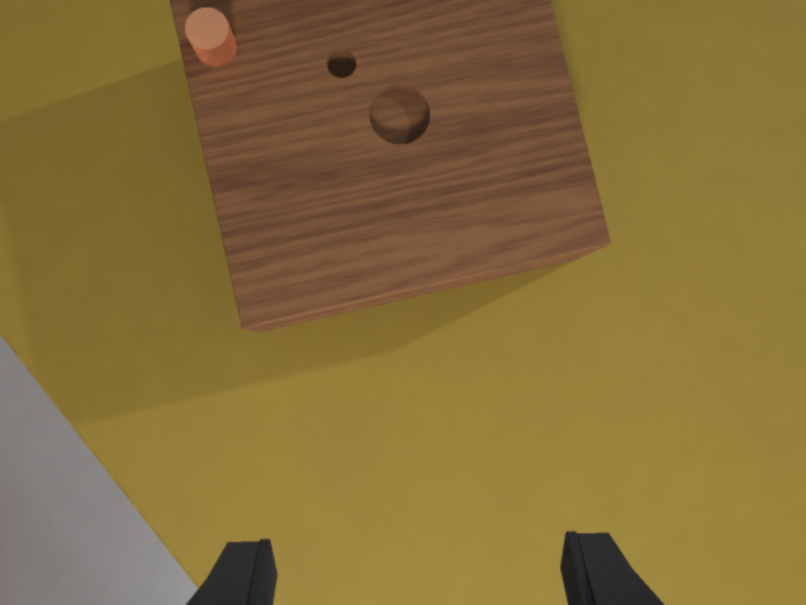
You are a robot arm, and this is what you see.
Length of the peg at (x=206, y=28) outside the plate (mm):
17
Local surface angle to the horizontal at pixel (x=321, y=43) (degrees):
0
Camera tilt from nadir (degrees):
5
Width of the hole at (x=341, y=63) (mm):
12
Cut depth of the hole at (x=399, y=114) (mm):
5
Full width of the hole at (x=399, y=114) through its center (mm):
24
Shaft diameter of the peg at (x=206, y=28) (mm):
16
